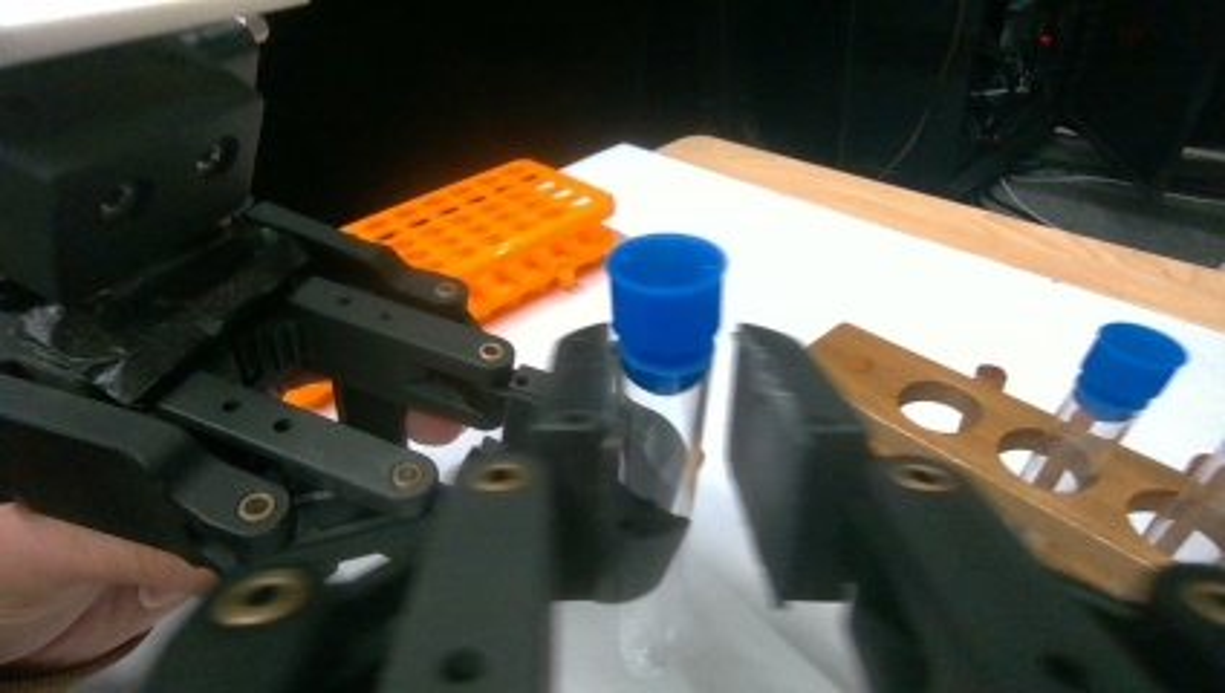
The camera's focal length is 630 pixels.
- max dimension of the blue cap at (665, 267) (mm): 20
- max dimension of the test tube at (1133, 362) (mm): 46
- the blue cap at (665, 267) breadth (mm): 12
